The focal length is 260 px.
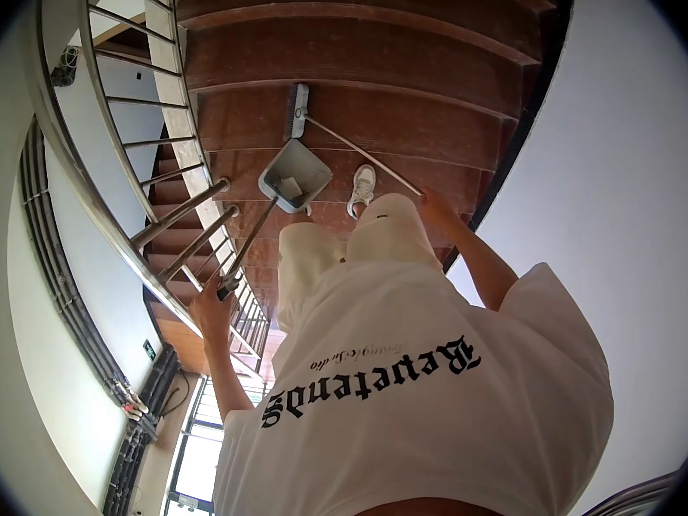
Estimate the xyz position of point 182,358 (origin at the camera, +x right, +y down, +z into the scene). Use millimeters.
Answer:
(-2849, 1789, 3805)

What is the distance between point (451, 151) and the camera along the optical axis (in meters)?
1.27

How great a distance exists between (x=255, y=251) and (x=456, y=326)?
2132mm

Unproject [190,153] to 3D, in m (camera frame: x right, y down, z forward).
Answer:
(-0.824, -0.563, 1.169)

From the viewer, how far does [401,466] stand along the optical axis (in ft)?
0.51

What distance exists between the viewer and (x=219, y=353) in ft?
1.52

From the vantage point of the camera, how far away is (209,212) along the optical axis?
1.52 meters

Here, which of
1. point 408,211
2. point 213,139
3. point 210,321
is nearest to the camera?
point 210,321

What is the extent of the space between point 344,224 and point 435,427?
5.327 feet

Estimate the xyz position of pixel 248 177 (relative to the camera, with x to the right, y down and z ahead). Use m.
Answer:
(-0.583, -0.495, 1.485)

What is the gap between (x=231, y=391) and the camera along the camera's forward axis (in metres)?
0.44

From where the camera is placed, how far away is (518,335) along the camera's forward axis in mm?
239

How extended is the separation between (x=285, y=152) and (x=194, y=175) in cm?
61.8

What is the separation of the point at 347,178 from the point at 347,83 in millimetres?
580

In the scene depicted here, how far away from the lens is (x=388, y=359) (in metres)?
0.28

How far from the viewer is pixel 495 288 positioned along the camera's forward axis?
45.2 cm

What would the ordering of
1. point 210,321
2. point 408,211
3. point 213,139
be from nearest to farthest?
point 210,321 < point 408,211 < point 213,139

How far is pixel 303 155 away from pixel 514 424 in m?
1.22

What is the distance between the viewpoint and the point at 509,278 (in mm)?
446

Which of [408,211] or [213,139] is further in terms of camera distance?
[213,139]

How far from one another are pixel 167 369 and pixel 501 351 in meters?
5.08
